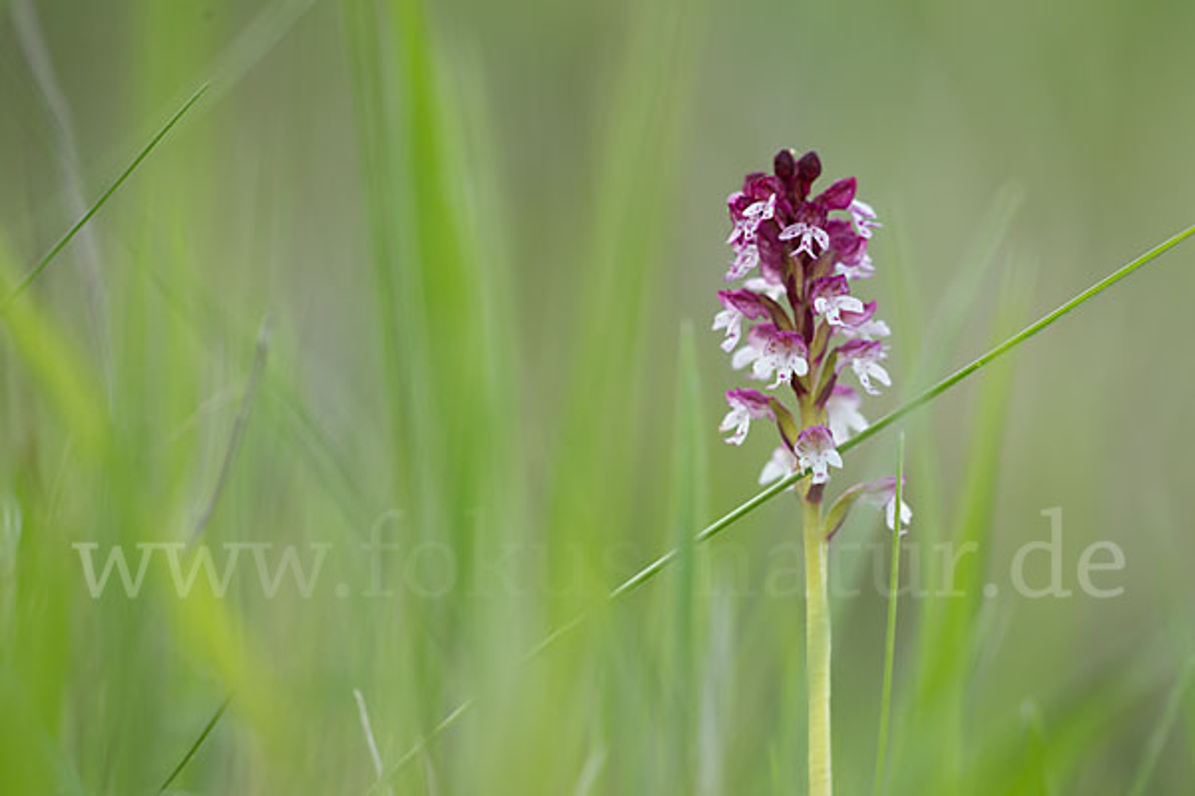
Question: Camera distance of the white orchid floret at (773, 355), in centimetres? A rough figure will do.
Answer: approx. 25 centimetres

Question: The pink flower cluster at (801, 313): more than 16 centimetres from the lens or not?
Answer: yes

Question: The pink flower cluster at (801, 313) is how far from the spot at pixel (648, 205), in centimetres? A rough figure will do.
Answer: approx. 3 centimetres

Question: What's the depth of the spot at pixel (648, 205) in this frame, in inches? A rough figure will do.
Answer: approx. 10 inches

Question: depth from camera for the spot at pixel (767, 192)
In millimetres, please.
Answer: approx. 254 millimetres

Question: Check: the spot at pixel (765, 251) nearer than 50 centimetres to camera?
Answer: yes

